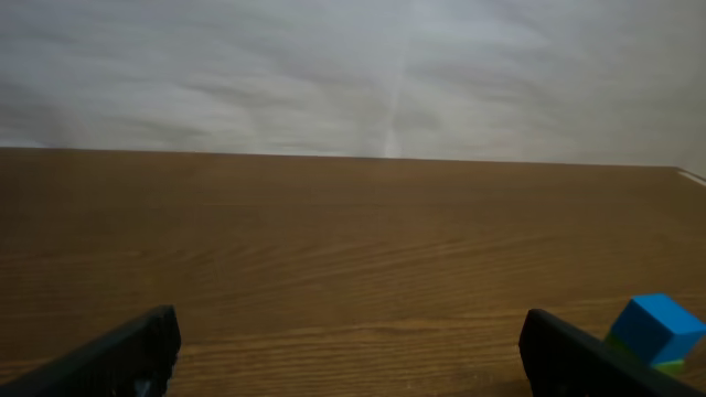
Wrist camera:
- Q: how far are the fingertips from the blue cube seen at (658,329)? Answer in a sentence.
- From the end effector fingertips to the blue cube seen at (658,329) it is 27.6 cm.
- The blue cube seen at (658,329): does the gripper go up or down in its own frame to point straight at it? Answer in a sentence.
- In the gripper's frame, pointing straight at the blue cube seen at (658,329) requires the gripper to move down.
